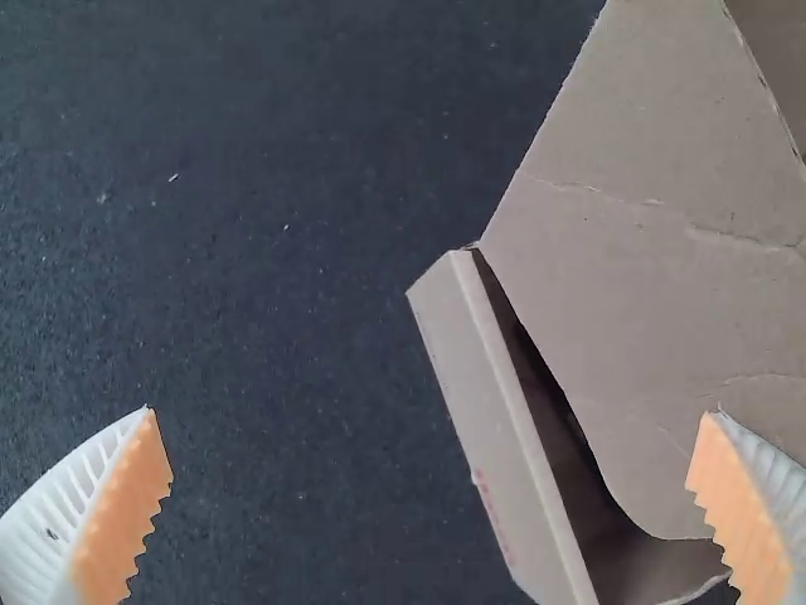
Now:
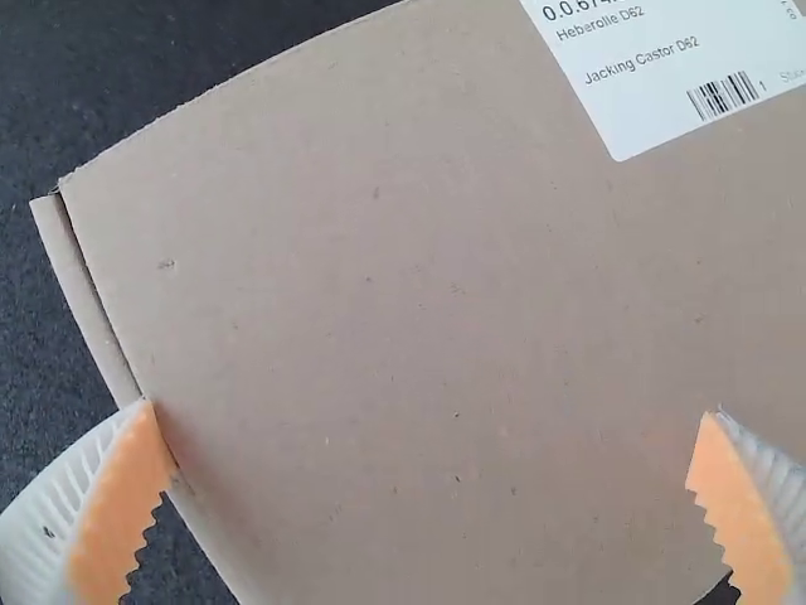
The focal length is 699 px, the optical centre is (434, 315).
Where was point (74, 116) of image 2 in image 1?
[354, 176]
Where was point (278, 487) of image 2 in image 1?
[602, 467]
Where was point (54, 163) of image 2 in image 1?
[332, 209]
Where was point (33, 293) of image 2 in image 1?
[297, 311]
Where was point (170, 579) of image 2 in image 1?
[370, 562]
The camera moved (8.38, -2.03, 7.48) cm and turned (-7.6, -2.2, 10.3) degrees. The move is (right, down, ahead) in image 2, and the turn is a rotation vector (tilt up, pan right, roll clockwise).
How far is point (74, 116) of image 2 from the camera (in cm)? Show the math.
Match in image 1: (354, 176)
Lens distortion: too large to triangulate
Depth by eye ≈ 19.0 cm
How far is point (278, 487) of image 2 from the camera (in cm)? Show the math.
Match in image 1: (602, 467)
Lens distortion: too large to triangulate
Depth by eye ≈ 11.0 cm
